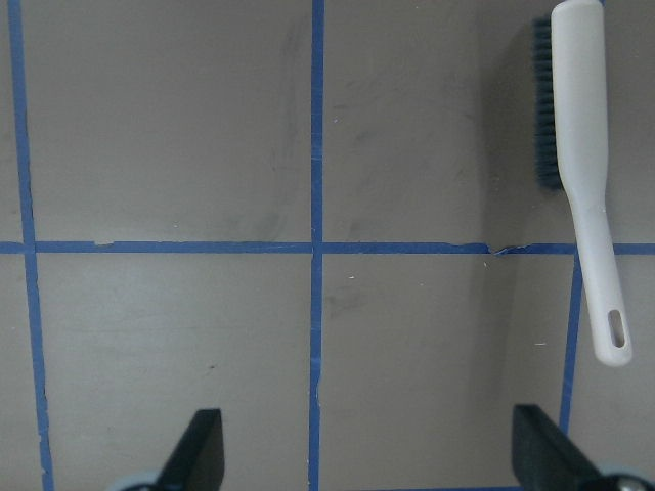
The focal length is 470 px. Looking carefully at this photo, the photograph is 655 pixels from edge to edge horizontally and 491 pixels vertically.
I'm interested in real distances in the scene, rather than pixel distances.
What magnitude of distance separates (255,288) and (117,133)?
6.83 inches

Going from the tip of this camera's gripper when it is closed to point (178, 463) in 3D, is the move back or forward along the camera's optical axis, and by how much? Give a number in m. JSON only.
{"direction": "back", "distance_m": 0.047}

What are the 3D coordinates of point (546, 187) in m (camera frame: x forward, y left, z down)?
(0.417, -0.187, -0.048)

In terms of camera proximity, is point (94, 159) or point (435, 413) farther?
point (435, 413)

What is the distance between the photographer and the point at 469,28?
0.39 metres

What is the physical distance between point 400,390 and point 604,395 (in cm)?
19.7

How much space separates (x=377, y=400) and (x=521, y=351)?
5.58 inches

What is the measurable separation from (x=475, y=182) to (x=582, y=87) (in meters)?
0.11

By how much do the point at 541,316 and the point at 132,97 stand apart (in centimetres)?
40.6

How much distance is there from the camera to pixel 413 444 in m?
0.45

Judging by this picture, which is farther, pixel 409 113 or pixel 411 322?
pixel 411 322

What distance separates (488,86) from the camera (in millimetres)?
401

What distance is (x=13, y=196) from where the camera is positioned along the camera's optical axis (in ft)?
1.29

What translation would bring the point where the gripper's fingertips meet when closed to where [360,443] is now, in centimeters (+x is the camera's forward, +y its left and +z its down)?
(28.5, -1.5, 12.9)

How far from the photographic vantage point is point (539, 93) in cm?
40.3

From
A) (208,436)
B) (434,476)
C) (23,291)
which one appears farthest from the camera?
(434,476)

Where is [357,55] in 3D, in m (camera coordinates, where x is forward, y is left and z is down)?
(0.392, -0.020, -0.155)

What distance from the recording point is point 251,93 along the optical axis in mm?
393

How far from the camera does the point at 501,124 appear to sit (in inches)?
16.02

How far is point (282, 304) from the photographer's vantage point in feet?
1.38

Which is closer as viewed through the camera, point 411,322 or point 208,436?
point 208,436

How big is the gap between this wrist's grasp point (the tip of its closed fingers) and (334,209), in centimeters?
26.7

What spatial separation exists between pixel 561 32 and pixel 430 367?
296 millimetres

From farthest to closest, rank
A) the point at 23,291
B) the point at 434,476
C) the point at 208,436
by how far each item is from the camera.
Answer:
the point at 434,476, the point at 23,291, the point at 208,436

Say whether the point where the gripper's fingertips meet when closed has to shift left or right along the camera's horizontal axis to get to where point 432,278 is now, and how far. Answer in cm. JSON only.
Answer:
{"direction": "right", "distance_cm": 7.8}

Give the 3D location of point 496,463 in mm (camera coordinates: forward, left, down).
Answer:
(456, -158, 214)

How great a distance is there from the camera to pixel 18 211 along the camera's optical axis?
39.7 cm
